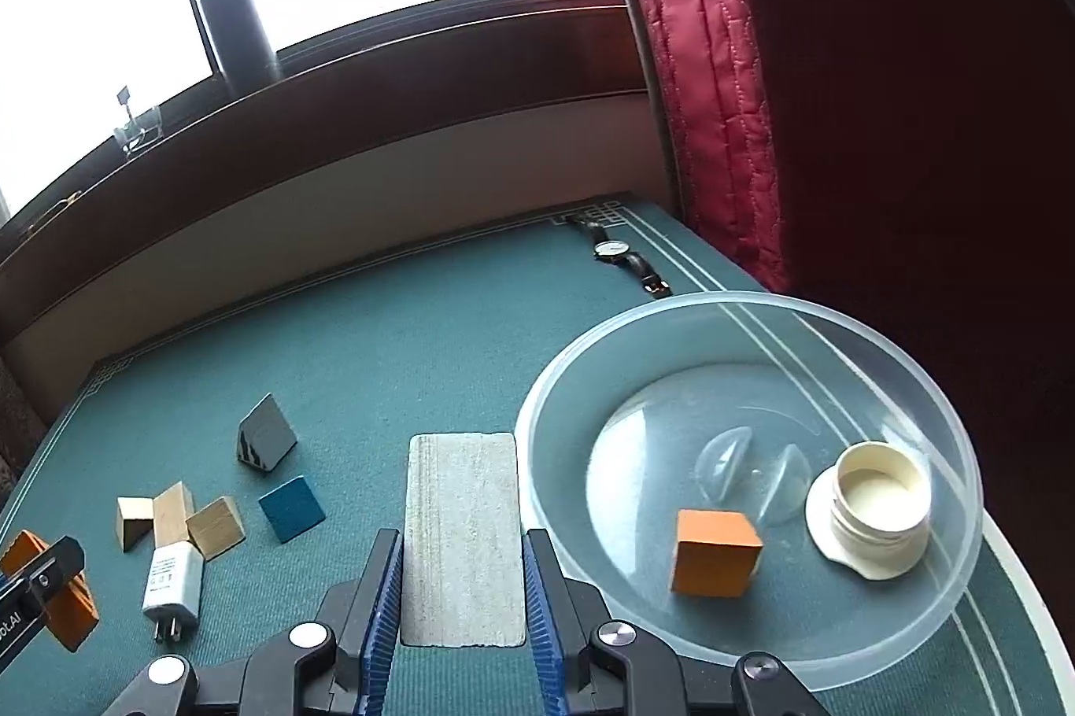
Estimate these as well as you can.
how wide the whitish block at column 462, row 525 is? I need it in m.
0.028

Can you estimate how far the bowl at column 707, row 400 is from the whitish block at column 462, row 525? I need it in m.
0.187

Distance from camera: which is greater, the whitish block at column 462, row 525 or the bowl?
bowl

